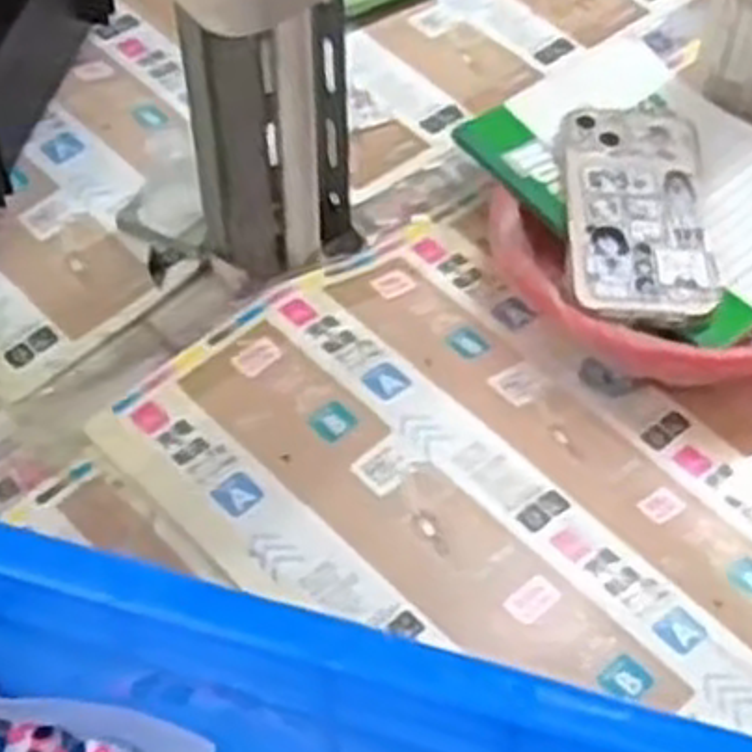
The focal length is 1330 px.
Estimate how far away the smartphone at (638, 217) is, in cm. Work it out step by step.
Edges: (639, 103), (663, 329)
Actual size across the view ~ 11.9 cm
Apparent size = sqrt((663 - 639)**2 + (329 - 103)**2) = 227 px
Depth = focal length * actual size / apparent size = 1330 * 11.9 / 227 = 69.7 cm
